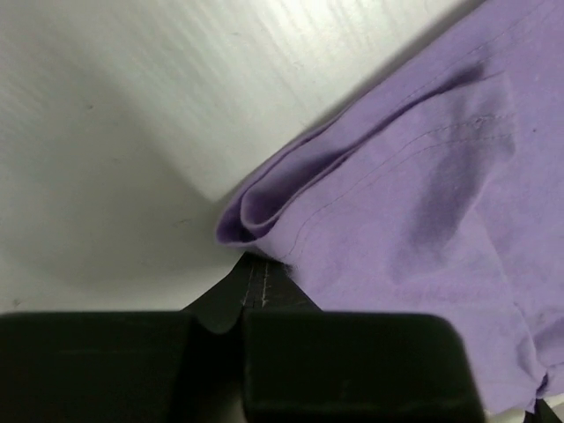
### Of the spot at (231, 397) and the spot at (404, 256), which sits deeper in the scene?
[A] the spot at (404, 256)
[B] the spot at (231, 397)
[A] the spot at (404, 256)

### the depth at the spot at (116, 81)?
[A] 52 millimeters
[B] 91 millimeters
[C] 276 millimeters
[D] 159 millimeters
[B] 91 millimeters

### For the log: distance between the spot at (231, 397) and the spot at (116, 81)?
[A] 51 millimeters
[B] 31 millimeters
[C] 82 millimeters
[C] 82 millimeters

### Compare the depth of the spot at (365, 270) and the spot at (172, 45); which is closer to the camera?
[A] the spot at (365, 270)
[B] the spot at (172, 45)
[B] the spot at (172, 45)

### The spot at (103, 119) is how far from the camera?
[A] 97 millimeters
[B] 50 millimeters
[A] 97 millimeters

### depth from camera for the spot at (67, 184)
[A] 107 millimeters
[B] 63 millimeters
[C] 181 millimeters
[D] 37 millimeters
[A] 107 millimeters

### What distance is there between the spot at (172, 45) and the spot at (103, 119)? Roughly is fine.
29 millimeters.

